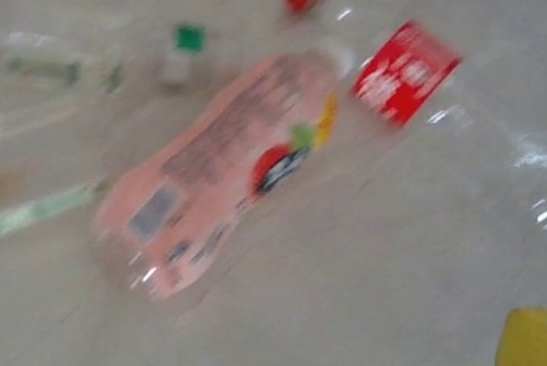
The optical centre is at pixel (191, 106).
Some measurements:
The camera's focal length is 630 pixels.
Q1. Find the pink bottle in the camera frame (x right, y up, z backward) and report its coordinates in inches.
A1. (-0.5, -2.3, -13.0)

